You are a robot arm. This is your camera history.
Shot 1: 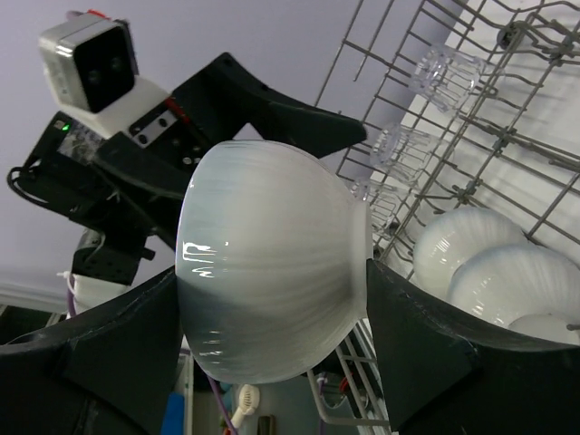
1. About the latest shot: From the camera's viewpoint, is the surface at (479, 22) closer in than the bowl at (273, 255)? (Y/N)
N.
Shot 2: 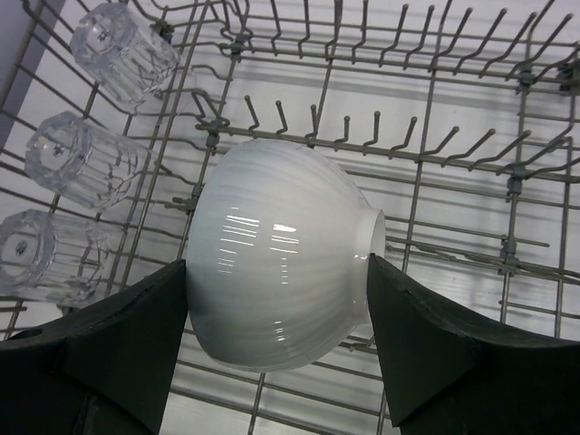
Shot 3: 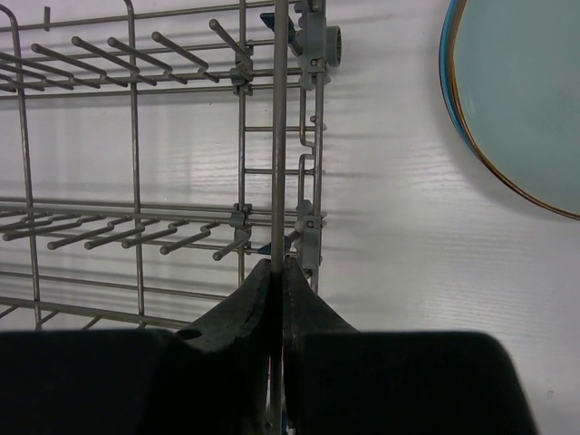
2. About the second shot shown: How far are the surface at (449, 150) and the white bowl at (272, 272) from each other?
Taking depth into account, the surface at (449, 150) and the white bowl at (272, 272) are 319 millimetres apart.
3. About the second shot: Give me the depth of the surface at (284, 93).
The estimated depth of the surface at (284, 93) from the camera is 424 millimetres.
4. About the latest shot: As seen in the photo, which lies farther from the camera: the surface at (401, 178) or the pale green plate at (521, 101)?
Comparing how far the surface at (401, 178) and the pale green plate at (521, 101) are from the camera, the farther is the surface at (401, 178).
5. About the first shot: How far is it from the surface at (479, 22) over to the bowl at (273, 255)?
The Euclidean distance from the surface at (479, 22) to the bowl at (273, 255) measures 638 millimetres.
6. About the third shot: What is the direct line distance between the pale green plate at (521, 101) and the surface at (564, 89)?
The estimated distance from the surface at (564, 89) to the pale green plate at (521, 101) is 25 millimetres.
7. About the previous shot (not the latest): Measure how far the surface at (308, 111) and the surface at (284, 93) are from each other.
Measured point to point, the surface at (308, 111) and the surface at (284, 93) are 38 millimetres apart.
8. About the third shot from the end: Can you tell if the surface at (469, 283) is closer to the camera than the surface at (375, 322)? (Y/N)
N.
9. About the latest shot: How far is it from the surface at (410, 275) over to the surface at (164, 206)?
The vector from the surface at (410, 275) to the surface at (164, 206) has a length of 212 millimetres.
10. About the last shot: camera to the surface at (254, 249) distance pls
The surface at (254, 249) sits 271 millimetres from the camera.
